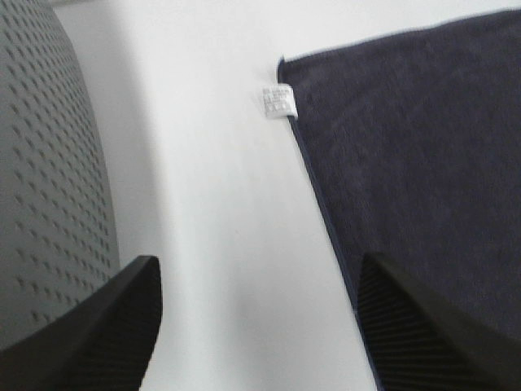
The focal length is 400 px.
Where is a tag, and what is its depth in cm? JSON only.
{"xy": [279, 99], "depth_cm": 33.9}
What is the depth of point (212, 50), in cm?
37.1
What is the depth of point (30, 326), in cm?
14.8
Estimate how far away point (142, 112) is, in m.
0.346
